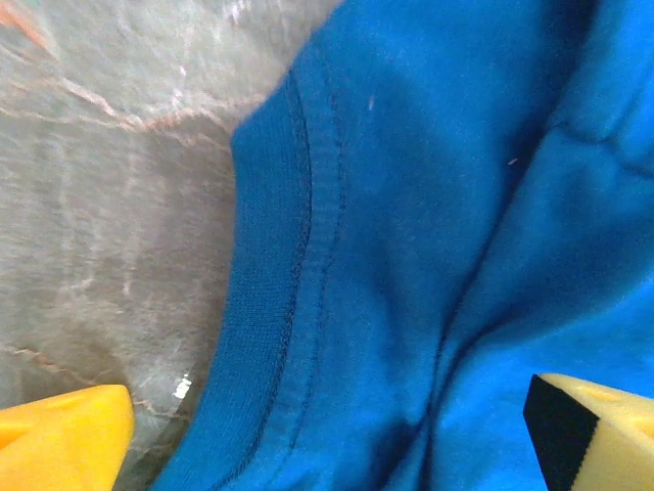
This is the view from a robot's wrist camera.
Q1. How far does the camera sit from the ribbed neckband seen at (268, 307) (inches)? Leave out the unit.
A1. 3.7

Q2. Estimate how far from the lens the spot at pixel (540, 405) is. [inches] Leave out the unit.
A2. 3.4

Q3. Can you see whether the spot at pixel (377, 431) or the spot at pixel (376, 62) is farther from the camera?
A3. spot at pixel (377, 431)

Q4. If I'm looking through this camera, how far away is the spot at pixel (141, 452) (inches)? Leave out the unit.
A4. 3.9

Q5. How far is the spot at pixel (312, 252) from me, looking through this camera (inches)? Leave out the unit.
A5. 3.6

Q6. If you measured straight from the spot at pixel (540, 405) to the ribbed neckband seen at (268, 307) with a ruler, what would you get (inches)? Leave out the unit.
A6. 2.5

Q7. what's the real distance the spot at pixel (377, 431) to the spot at pixel (141, 452)
[inches] Leave out the unit.
A7. 2.3

